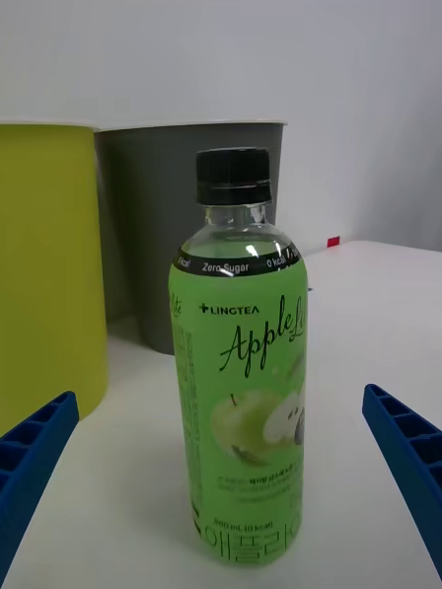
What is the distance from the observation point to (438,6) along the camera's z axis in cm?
81.2

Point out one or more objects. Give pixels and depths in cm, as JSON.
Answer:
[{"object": "bottle", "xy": [241, 366], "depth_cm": 15.9}]

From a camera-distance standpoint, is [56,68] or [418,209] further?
[418,209]

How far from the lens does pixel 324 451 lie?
27.8 cm

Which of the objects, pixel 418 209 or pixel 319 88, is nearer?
pixel 319 88

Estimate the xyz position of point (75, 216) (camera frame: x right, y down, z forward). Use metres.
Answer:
(-0.106, -0.057, 0.280)

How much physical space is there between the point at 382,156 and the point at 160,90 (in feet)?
1.80

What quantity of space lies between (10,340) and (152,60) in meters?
0.37

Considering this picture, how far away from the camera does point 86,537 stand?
226 millimetres

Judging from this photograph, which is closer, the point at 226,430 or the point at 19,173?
the point at 226,430

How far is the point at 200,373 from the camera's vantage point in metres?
0.17

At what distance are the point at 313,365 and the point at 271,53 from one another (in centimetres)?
46.8

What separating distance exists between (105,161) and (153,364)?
206mm

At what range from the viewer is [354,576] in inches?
7.75

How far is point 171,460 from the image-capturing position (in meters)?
0.28

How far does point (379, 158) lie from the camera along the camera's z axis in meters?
0.82

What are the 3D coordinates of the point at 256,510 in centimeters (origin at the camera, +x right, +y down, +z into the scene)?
(1.7, 10.4, 18.8)

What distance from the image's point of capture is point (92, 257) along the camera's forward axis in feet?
1.02
